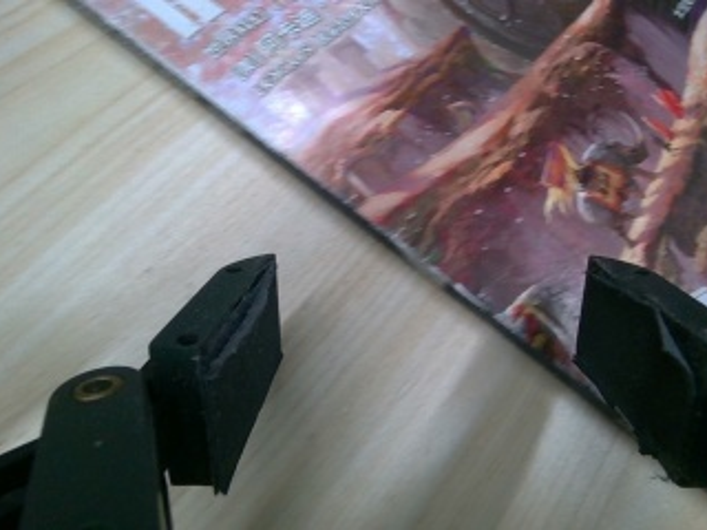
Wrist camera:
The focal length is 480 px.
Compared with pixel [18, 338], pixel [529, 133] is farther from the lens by 0.024 metres.
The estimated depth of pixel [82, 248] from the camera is 0.111 metres.
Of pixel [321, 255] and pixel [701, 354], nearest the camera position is pixel [701, 354].
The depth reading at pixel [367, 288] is 0.112 metres.
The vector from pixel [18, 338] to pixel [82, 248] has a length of 0.022 metres.
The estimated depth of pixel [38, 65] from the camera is 0.130 metres.
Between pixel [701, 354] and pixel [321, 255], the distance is 0.078 metres.
